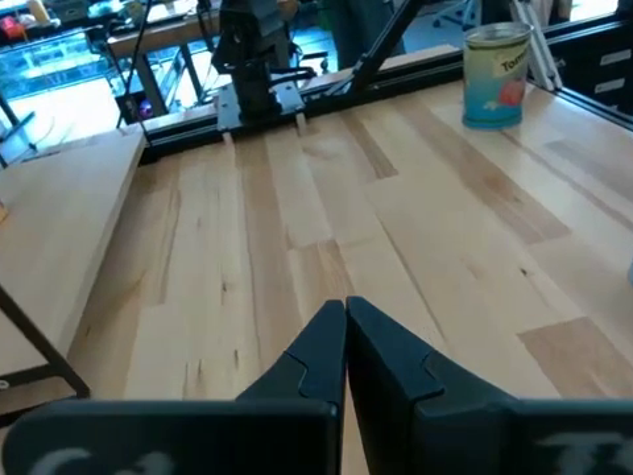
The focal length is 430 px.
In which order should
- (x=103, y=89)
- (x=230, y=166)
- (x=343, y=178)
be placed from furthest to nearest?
1. (x=103, y=89)
2. (x=230, y=166)
3. (x=343, y=178)

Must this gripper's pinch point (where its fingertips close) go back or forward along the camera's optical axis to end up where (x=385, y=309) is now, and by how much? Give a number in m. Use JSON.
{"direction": "forward", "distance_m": 0.203}

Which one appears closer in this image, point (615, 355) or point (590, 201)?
point (615, 355)

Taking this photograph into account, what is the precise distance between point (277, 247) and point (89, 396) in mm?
191

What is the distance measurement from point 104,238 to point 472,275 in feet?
1.038

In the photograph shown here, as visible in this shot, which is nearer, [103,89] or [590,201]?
[590,201]

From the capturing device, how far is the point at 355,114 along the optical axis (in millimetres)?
618

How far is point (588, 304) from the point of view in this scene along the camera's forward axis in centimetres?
28.6

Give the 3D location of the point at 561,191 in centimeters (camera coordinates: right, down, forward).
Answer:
(21.8, -4.1, 38.7)

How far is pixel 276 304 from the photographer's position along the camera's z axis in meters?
0.337

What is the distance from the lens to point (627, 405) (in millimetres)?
36

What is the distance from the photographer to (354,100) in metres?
0.635

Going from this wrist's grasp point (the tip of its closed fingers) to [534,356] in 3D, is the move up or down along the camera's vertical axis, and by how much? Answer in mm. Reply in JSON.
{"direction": "down", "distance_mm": 53}

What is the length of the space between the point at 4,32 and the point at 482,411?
420.6cm

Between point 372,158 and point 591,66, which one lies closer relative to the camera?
point 372,158

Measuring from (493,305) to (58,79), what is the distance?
4028 mm

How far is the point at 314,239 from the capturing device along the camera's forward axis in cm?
39.5

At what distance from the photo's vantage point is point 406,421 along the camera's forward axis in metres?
0.061

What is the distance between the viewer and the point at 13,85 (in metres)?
3.365

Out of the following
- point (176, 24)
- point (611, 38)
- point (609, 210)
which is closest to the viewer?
point (609, 210)

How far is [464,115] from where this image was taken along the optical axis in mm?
519

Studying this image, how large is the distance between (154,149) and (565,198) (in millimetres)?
515

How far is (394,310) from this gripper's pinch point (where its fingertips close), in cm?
20.9

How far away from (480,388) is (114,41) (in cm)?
198.6

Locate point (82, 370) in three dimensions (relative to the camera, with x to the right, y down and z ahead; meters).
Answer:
(-0.178, 0.100, 0.314)

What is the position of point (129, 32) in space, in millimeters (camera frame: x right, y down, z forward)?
(-775, -850, 1741)

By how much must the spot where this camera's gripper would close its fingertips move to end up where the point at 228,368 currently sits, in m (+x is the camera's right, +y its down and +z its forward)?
(-0.068, 0.071, 0.185)
